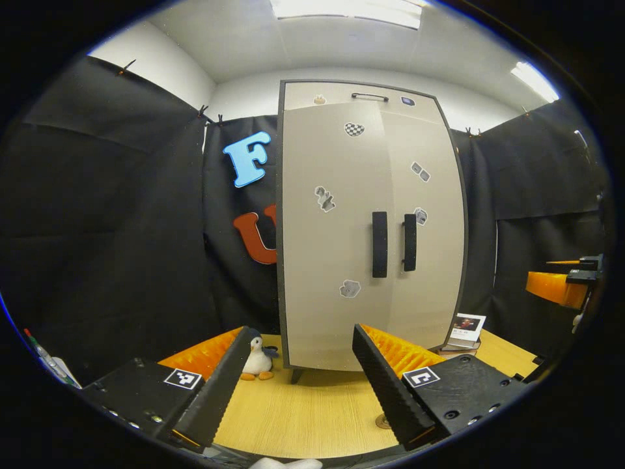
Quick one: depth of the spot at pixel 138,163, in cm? approx. 57.6cm
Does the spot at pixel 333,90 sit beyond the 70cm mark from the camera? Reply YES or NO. NO
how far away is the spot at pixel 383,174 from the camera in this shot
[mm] approx. 417mm
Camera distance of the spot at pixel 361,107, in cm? approx. 41.4cm
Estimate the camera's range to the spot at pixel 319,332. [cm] approx. 46.6cm
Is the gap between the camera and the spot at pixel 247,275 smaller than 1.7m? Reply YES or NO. YES
